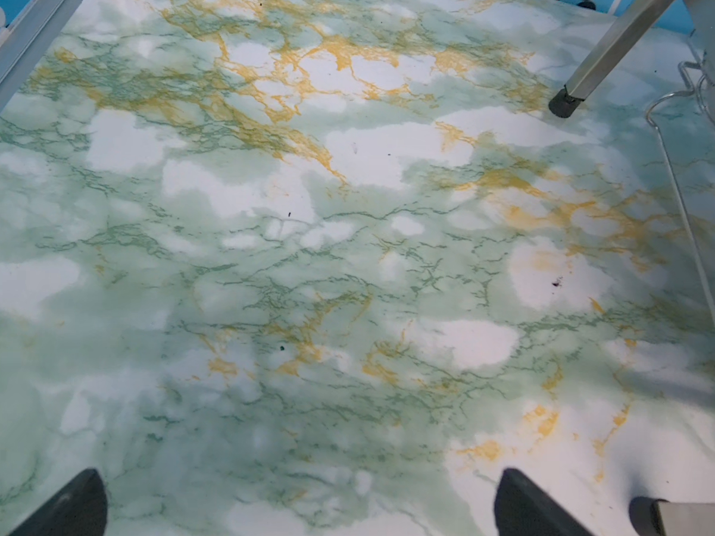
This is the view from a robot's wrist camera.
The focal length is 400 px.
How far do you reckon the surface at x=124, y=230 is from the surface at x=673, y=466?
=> The actual distance between the surface at x=124, y=230 and the surface at x=673, y=466 is close to 28.0 centimetres.
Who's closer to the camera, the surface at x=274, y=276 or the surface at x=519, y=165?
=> When the surface at x=274, y=276 and the surface at x=519, y=165 are compared by distance to the camera, the closer is the surface at x=274, y=276.
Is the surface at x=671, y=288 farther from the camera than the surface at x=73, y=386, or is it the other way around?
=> Between the surface at x=73, y=386 and the surface at x=671, y=288, the one that lies farther from the camera is the surface at x=671, y=288.
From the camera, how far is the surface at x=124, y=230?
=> From the look of it, the surface at x=124, y=230 is 18.7 centimetres from the camera.
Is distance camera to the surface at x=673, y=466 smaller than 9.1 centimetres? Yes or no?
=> No
